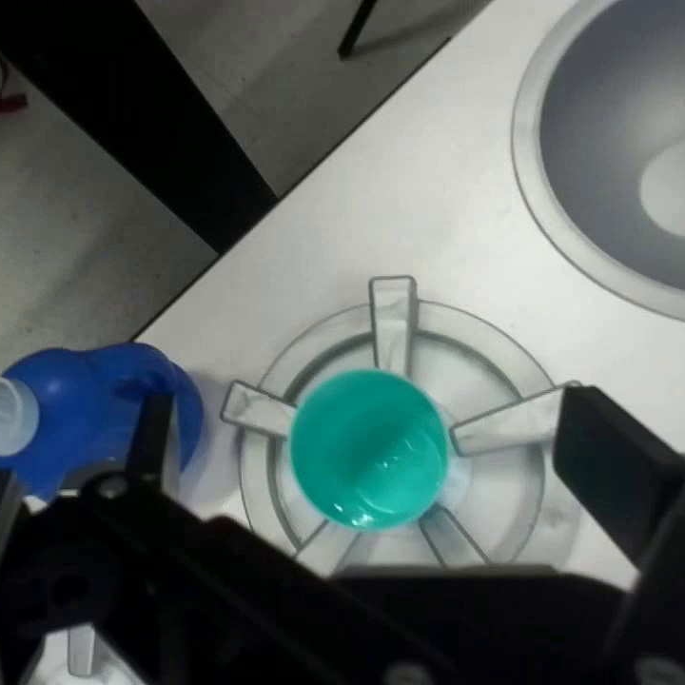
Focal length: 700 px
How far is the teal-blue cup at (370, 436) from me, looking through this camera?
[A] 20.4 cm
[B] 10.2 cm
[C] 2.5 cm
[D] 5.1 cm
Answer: [A] 20.4 cm
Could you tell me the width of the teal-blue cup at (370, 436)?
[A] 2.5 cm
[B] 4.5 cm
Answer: [B] 4.5 cm
